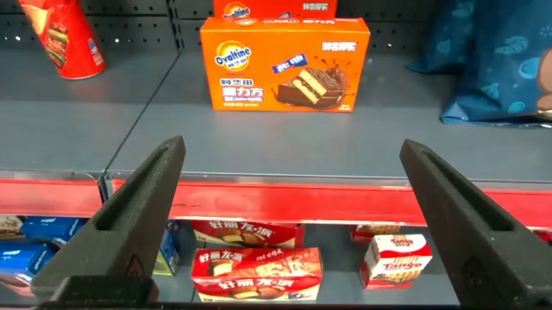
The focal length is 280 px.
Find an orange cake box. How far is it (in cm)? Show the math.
Location: (285, 64)
Edges: (205, 64), (363, 65)
Size in the image = √((363 − 205)² + (65 − 64)²) = 158 px
Actual size ≈ 18.7 cm
Distance = focal length × actual size / size in the image = 280 × 18.7 / 158 = 33.1 cm
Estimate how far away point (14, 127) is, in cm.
33.4
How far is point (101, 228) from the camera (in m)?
0.08
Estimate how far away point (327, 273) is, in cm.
59.4
